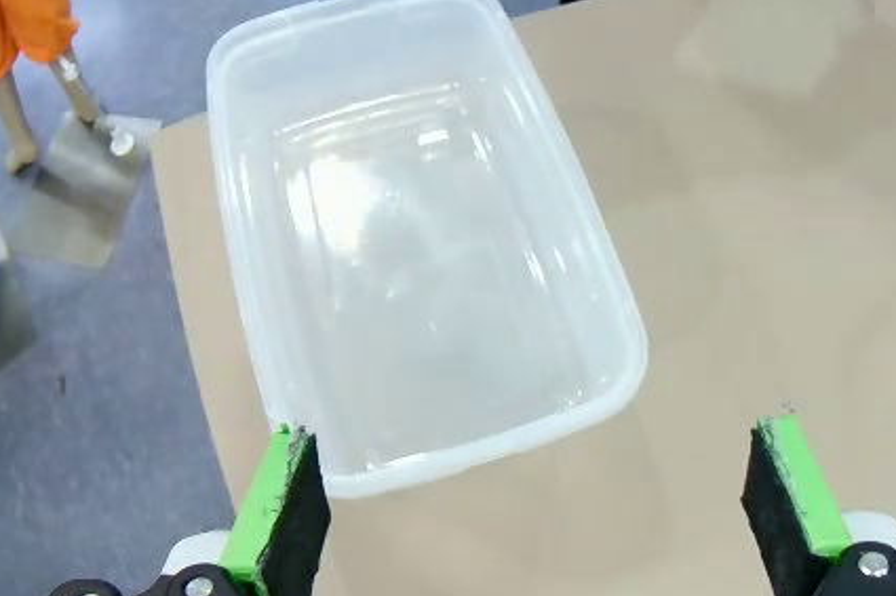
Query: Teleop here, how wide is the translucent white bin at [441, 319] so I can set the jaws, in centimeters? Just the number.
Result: 21.3
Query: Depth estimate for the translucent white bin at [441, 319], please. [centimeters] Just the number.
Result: 52.7
